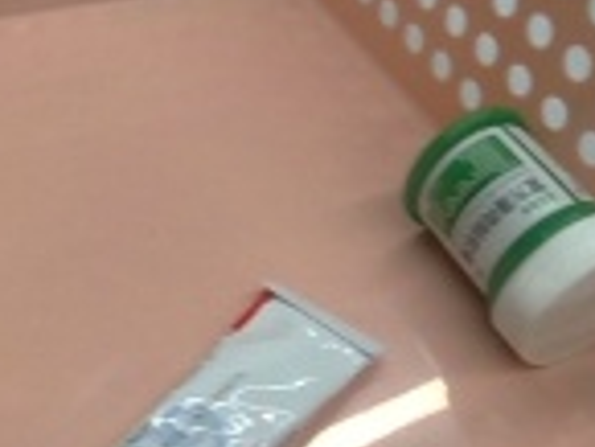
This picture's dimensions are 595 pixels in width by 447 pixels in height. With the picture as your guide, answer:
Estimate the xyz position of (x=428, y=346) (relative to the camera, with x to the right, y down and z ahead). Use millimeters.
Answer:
(32, 31, 222)

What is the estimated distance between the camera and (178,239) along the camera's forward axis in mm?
238

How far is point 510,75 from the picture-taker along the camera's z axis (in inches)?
9.75

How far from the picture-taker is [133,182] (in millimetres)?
250

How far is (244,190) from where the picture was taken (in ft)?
0.832

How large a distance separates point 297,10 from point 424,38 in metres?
0.062

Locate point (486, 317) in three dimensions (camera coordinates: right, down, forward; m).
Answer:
(0.048, 0.025, 0.232)

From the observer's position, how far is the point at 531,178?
8.43 inches

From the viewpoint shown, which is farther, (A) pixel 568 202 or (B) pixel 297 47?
(B) pixel 297 47

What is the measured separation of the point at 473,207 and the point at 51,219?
110mm

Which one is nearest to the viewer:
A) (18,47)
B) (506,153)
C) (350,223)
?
(506,153)

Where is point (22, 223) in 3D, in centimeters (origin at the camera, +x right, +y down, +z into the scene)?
(-7.3, 0.0, 23.4)

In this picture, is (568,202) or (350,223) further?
(350,223)

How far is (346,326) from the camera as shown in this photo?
218 millimetres

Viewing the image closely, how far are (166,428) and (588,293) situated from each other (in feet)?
0.325

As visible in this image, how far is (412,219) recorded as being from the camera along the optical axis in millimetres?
253

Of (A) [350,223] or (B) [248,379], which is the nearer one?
(B) [248,379]

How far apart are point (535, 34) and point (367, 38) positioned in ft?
0.252

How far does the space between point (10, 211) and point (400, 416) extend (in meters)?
0.116

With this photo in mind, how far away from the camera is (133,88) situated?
280 mm

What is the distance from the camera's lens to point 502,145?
222 mm

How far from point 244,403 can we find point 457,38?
12.9cm

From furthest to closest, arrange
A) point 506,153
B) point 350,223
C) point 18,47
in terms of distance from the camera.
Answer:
point 18,47 → point 350,223 → point 506,153
